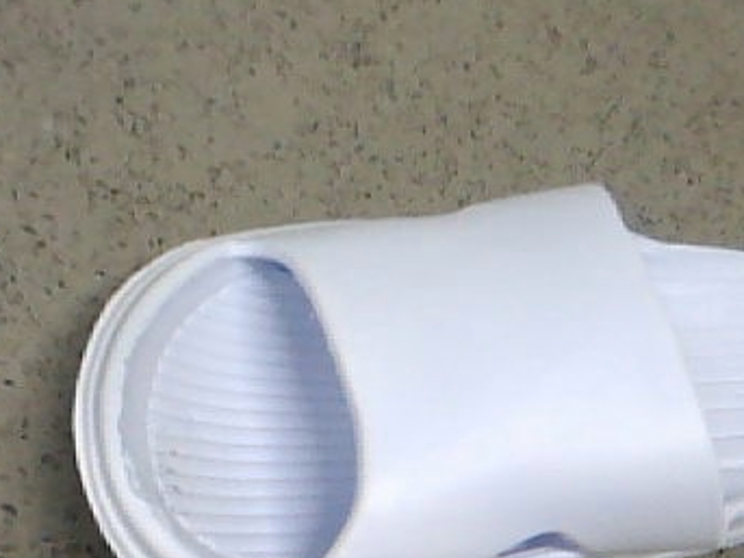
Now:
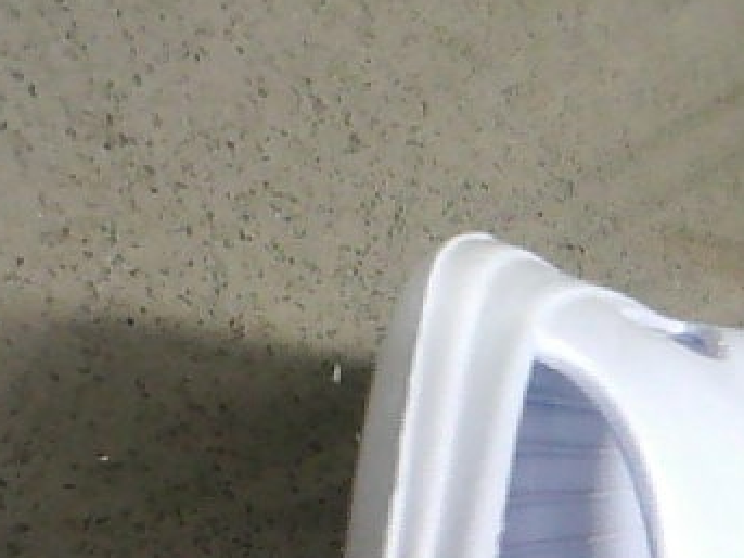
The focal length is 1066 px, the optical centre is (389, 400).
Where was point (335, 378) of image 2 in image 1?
hidden
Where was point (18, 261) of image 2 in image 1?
[274, 140]
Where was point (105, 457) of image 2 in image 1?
hidden
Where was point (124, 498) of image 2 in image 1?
hidden
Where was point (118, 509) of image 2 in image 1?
hidden
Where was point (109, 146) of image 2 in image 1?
[356, 58]
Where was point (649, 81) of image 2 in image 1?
out of view
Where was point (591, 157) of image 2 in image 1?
out of view
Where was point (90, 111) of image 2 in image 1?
[340, 32]
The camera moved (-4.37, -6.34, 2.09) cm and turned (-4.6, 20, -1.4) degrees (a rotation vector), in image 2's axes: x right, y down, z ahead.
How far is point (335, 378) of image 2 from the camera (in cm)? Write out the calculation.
Match in image 1: hidden, so can't triangulate
Depth ≈ 28.7 cm
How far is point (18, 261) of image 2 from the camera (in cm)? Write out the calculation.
Match in image 1: (274, 140)
Lens distortion: small
Corrected for the turn = (274, 140) rotated by (4.6, -20, 1.4) degrees = (-134, 5)
Disparity in y = 5 - 261 = -256 px
Pixels from centre = 5 - 400 = -395 px
Depth = (focal length * move down - pixels from centre * move ahead) / disparity = (1066 * (-6.34) - (-395) * 2.09) / (-256) = (-6758.44 - (-825.55)) / (-256) = -5932.89 / (-256) = 23.2 cm
